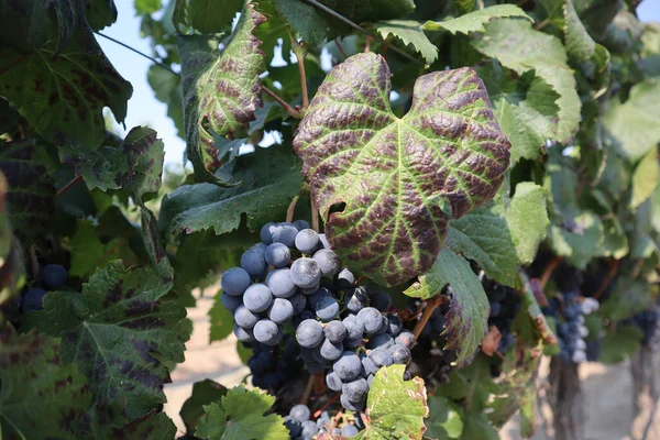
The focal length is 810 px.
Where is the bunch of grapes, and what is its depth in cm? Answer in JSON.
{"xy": [314, 310], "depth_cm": 47.8}
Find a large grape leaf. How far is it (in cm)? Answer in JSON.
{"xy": [397, 163], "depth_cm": 44.2}
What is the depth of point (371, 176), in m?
0.441
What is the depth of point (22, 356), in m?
0.400
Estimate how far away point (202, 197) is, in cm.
53.9
